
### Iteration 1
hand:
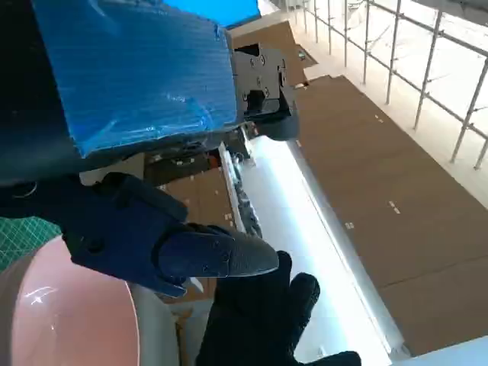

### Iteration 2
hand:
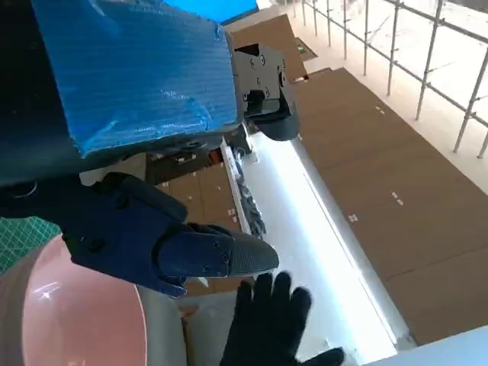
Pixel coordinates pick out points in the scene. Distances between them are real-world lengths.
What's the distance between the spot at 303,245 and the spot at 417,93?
About 200 cm
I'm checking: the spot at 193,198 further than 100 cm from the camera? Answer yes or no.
Yes
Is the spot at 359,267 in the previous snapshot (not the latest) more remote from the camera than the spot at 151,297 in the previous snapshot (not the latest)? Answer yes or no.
Yes
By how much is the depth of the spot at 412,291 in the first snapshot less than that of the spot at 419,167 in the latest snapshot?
46 cm
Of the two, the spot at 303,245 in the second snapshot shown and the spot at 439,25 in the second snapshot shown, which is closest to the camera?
The spot at 303,245 in the second snapshot shown
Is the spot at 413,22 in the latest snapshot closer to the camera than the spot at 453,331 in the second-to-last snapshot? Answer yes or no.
No
